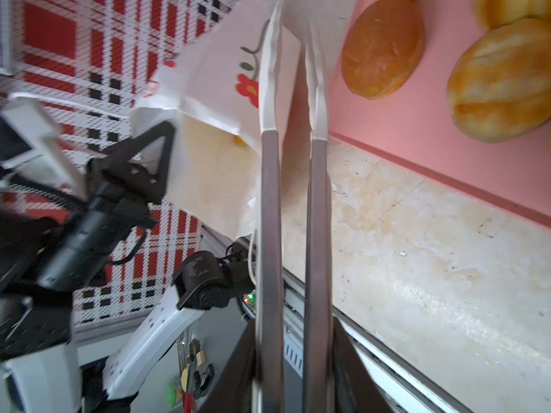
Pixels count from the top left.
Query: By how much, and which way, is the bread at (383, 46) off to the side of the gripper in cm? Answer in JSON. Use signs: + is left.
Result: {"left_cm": -10.1}
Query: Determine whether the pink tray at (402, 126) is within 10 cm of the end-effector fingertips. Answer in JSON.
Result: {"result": false}
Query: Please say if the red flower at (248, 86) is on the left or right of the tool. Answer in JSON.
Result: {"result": "left"}
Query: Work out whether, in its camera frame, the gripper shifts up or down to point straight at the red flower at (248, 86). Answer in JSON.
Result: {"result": "up"}
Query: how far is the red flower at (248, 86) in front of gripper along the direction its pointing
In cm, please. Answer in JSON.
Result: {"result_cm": 22.0}
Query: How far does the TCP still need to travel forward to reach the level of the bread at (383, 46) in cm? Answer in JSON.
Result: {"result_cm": 22.2}
